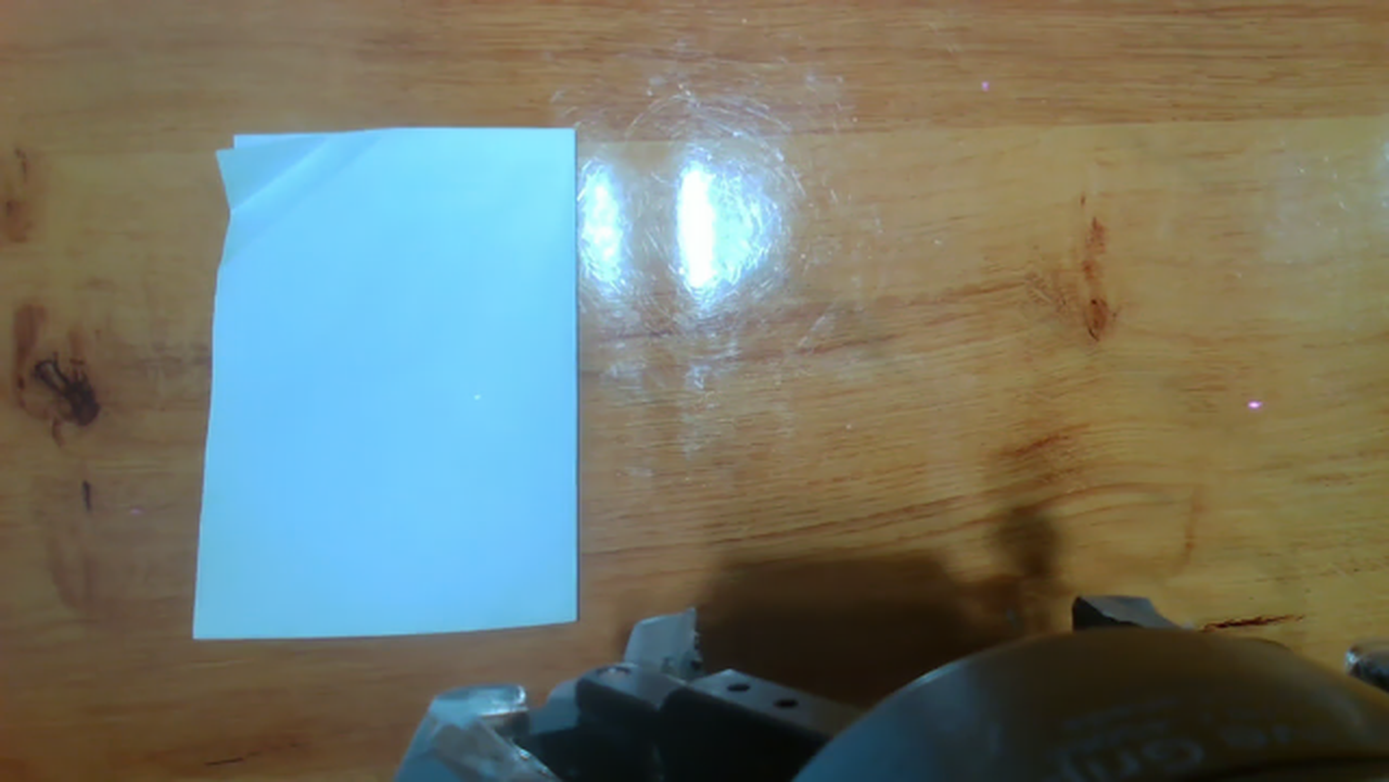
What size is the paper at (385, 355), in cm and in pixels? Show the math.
Actual size ≈ 21.5 cm
Edge pixels: (385, 131), (385, 633)
Size in pixels = 633 - 131 = 502 px
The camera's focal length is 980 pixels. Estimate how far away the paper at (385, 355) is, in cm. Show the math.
Distance from the camera = focal length * actual size / size in pixels = 980 * 21.5 / 502 = 42.0 cm
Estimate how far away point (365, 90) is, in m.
0.423
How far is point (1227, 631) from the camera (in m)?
0.427
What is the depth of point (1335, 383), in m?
0.426
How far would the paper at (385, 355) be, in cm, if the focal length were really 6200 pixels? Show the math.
Distance from the camera = focal length * actual size / size in pixels = 6200 * 21.5 / 502 = 265.5 cm
